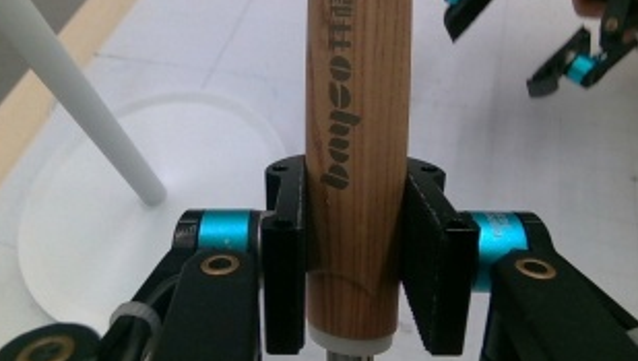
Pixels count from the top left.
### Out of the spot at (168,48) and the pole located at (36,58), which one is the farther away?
the spot at (168,48)

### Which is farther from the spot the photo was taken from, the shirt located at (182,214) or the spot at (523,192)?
No shirt in view, so I can't say.

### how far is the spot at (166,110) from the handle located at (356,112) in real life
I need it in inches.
13.0 in

